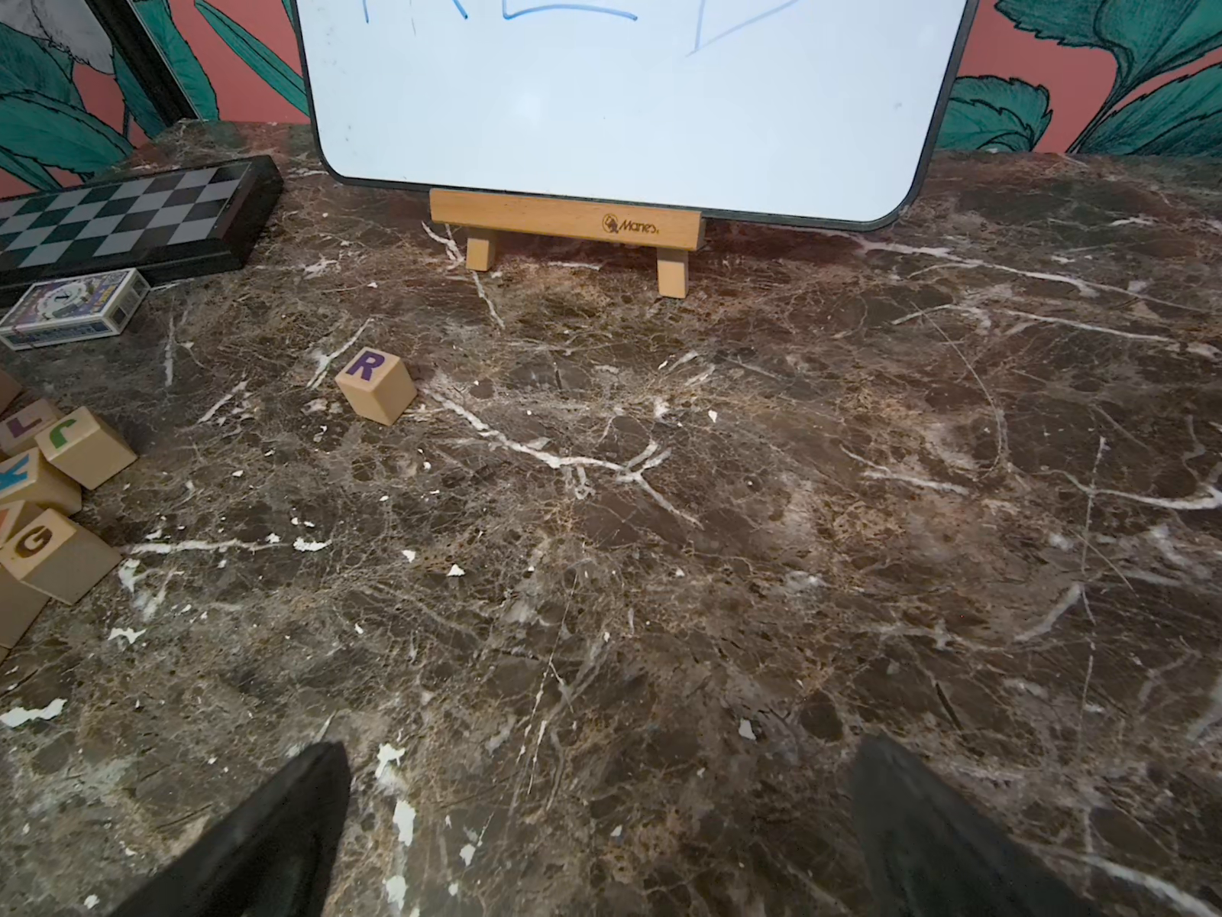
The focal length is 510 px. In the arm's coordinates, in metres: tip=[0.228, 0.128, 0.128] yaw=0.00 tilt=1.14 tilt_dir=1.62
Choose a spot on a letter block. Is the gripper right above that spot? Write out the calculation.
Letter block: pixel (377, 387)
Going straight down, the gripper lands at: (626, 839)
Error right in the picture ≈ -0.138 m
Error up in the picture ≈ 0.205 m
Picture right, in the arm's axes = (cos(yaw), sin(yaw)) = (cos(0.00), sin(0.00)) = (1.000, 0.000)
Picture up, in the arm's axes = (-sin(yaw), cos(yaw)) = (0.000, 1.000)
Move = error right × picture right + error up × picture up = -0.138 × (1.000, 0.000) + 0.205 × (0.000, 1.000) = (-0.138, 0.205) m
New position = tip + move = (0.228, 0.128) + (-0.138, 0.205) = (0.090, 0.333) m
Distance to move = √((-0.138)² + 0.205²) = 0.247 m
Lined up (within 0.02 m)? 0.247 ≥ 0.02, so no
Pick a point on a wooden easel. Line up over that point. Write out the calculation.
Wooden easel: pixel (657, 227)
Going straight down, the gripper lands at: (626, 839)
Error right in the picture ≈ 0.033 m
Error up in the picture ≈ 0.293 m
Picture right, in the arm's axes = (cos(yaw), sin(yaw)) = (cos(0.00), sin(0.00)) = (1.000, 0.000)
Picture up, in the arm's axes = (-sin(yaw), cos(yaw)) = (0.000, 1.000)
Move = error right × picture right + error up × picture up = 0.033 × (1.000, 0.000) + 0.293 × (0.000, 1.000) = (0.033, 0.293) m
New position = tip + move = (0.228, 0.128) + (0.033, 0.293) = (0.261, 0.421) m
Distance to move = √(0.033² + 0.293²) = 0.295 m
Lined up before moving (within 0.02 m)? 0.295 ≥ 0.02, so no
